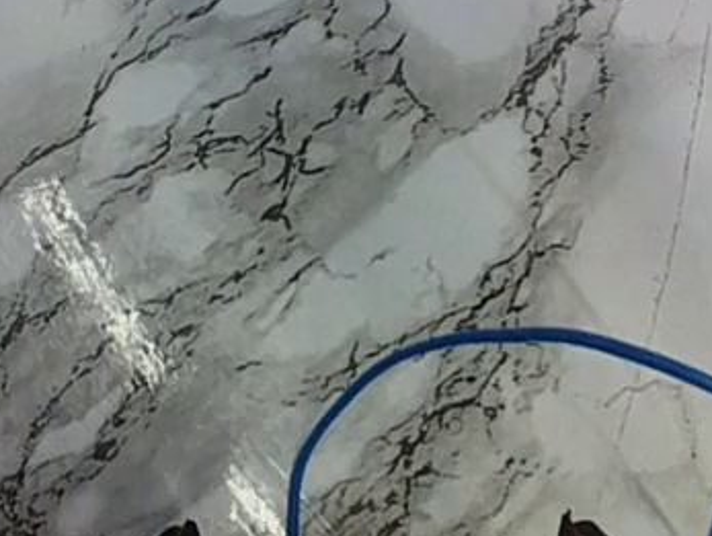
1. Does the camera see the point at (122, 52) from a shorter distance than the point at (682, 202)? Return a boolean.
true
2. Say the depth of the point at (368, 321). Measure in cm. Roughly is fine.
around 13 cm
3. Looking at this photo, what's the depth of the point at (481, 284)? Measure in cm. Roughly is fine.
around 14 cm
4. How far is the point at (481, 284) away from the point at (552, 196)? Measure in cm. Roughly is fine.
around 3 cm
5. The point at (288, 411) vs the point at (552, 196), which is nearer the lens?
the point at (288, 411)
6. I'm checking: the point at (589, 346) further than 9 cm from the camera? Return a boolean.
true
